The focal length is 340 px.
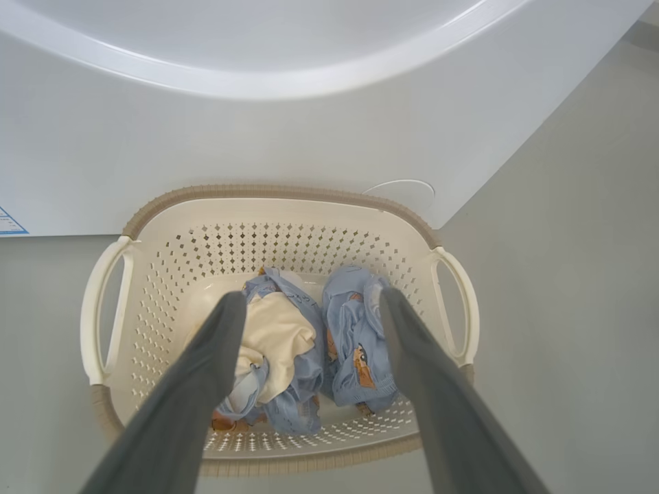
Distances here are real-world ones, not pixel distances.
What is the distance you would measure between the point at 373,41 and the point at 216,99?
0.118 m

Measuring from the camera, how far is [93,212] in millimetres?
331

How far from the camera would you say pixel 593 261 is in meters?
0.558

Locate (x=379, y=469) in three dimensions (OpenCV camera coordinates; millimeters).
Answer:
(51, 227, 347)

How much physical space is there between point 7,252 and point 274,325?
319 mm

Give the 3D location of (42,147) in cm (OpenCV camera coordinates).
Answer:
(-22.2, -7.7, 24.9)

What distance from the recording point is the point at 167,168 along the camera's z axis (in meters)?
0.293

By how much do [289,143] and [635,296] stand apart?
61.0cm

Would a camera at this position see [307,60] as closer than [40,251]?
Yes

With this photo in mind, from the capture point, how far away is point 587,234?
0.586 m

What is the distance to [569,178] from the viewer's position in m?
0.647

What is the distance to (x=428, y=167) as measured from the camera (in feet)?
1.159

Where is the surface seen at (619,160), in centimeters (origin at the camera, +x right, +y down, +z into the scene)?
(62.6, -18.7, 72.0)

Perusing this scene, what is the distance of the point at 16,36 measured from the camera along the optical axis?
0.574ft

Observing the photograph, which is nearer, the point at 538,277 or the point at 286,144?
the point at 286,144

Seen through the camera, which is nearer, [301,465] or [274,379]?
[301,465]

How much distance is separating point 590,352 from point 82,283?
0.652 m

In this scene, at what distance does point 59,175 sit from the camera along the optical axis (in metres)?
0.279

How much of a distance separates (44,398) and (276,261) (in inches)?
10.20

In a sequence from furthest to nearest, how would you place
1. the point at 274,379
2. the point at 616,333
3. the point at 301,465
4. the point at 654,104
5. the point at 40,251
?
the point at 654,104, the point at 616,333, the point at 40,251, the point at 274,379, the point at 301,465

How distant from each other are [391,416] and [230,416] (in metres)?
0.143

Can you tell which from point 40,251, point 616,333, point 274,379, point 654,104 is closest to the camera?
point 274,379

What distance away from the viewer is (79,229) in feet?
1.161
